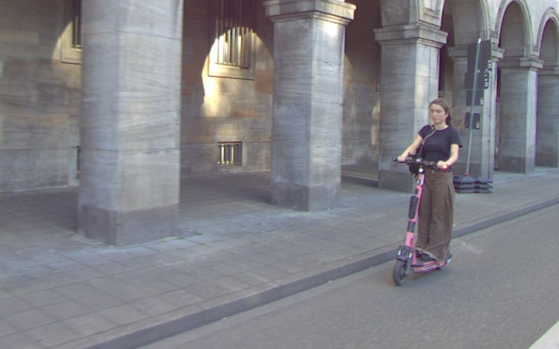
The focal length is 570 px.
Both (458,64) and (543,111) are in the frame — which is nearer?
(458,64)

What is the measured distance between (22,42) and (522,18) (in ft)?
45.8

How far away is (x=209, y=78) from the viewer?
38.6ft

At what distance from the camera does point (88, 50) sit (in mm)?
5927

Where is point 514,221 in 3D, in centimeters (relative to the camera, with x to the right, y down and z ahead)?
(360, 67, 999)

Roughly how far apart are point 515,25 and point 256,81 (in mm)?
8495

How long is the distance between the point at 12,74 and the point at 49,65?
674mm

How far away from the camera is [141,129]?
5.95m

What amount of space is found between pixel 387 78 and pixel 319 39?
11.6 feet

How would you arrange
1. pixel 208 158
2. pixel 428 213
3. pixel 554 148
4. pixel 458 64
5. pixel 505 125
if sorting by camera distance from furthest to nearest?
pixel 554 148 → pixel 505 125 → pixel 458 64 → pixel 208 158 → pixel 428 213

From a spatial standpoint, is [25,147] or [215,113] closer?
[25,147]

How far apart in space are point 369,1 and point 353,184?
7.18 metres

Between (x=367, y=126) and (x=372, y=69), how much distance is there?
63.6 inches

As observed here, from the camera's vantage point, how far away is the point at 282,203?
29.6 ft

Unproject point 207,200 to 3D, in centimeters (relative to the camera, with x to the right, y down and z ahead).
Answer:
(-112, 39, 882)

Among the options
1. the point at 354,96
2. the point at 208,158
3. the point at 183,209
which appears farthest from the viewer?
the point at 354,96

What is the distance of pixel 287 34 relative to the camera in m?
8.74

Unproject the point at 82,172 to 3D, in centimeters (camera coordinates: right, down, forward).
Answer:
(-216, -1, 611)

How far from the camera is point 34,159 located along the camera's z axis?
8.58 metres

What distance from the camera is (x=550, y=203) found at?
1230 centimetres

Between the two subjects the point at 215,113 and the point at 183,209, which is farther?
the point at 215,113

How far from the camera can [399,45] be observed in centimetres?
1162

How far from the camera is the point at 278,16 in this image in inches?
346
